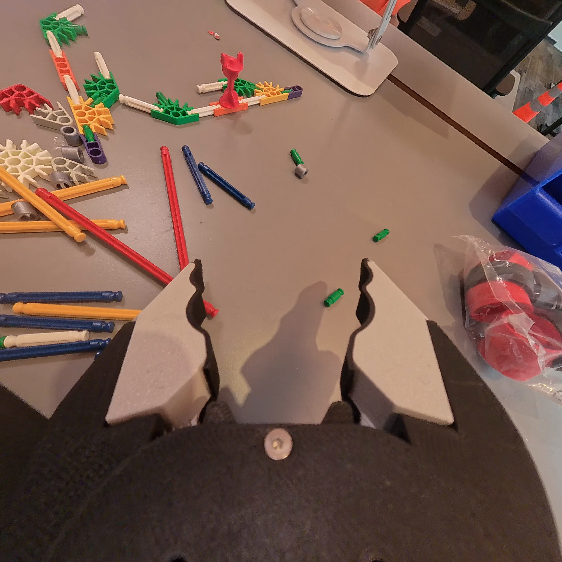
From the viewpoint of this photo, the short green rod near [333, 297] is 0.175 m away.
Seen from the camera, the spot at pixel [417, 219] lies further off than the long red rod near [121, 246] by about 0.100 m.
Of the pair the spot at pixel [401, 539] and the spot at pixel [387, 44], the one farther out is the spot at pixel [387, 44].
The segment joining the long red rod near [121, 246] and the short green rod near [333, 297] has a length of 0.143 m.
